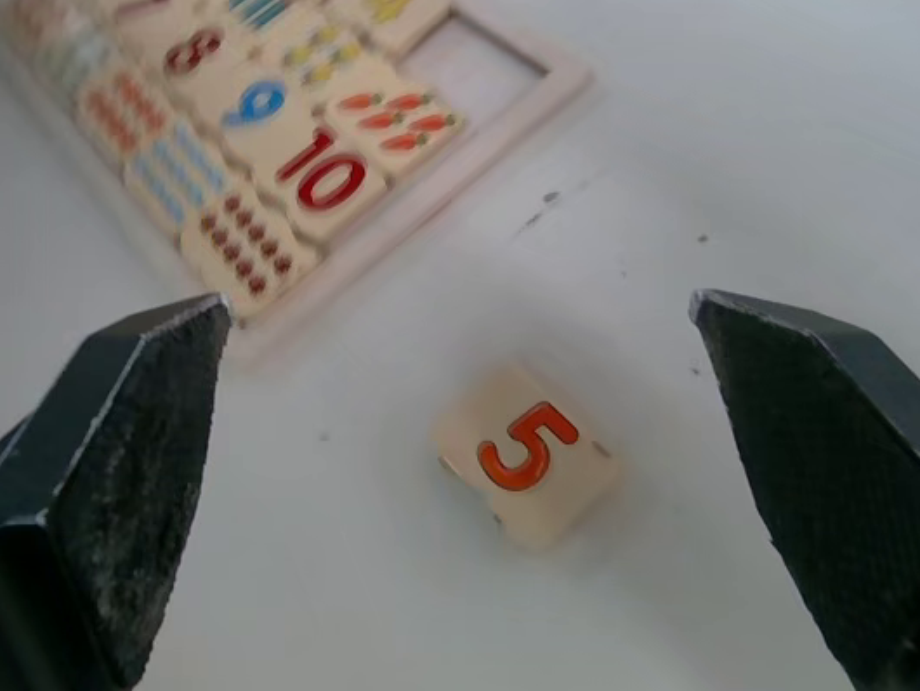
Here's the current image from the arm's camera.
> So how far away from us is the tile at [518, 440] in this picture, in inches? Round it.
6 in.
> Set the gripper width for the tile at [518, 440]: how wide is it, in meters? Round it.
0.04 m.
